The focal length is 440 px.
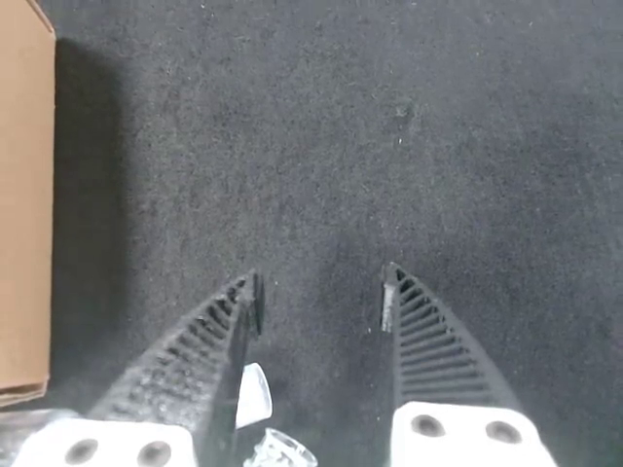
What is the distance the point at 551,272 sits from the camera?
0.177 metres

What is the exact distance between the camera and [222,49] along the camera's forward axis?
0.670ft

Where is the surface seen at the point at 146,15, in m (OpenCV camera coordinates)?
(-0.075, -0.101, 0.210)

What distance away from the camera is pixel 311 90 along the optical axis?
7.81 inches

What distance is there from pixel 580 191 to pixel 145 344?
186mm

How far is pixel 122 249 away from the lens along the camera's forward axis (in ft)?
0.583

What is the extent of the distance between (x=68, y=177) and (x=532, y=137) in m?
0.200

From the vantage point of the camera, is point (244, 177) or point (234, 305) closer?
point (234, 305)

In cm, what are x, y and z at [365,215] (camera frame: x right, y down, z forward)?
(2.5, -0.6, 18.3)

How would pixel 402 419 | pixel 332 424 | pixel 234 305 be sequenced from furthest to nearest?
pixel 332 424
pixel 234 305
pixel 402 419

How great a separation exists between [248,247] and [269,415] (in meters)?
0.064

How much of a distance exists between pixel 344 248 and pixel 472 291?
0.174 feet

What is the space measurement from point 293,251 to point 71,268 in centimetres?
8.8

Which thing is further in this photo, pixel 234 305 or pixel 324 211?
pixel 324 211

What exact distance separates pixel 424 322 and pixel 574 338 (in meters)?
0.094

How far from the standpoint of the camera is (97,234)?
7.07 inches

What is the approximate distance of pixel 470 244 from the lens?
0.180 m

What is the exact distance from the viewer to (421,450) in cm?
7.5

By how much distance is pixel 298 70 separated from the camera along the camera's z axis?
7.91 inches

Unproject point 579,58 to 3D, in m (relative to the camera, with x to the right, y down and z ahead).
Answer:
(0.126, -0.078, 0.204)

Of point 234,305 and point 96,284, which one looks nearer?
point 234,305

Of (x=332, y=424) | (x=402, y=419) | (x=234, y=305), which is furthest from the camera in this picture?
(x=332, y=424)

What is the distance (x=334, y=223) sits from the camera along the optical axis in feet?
0.597
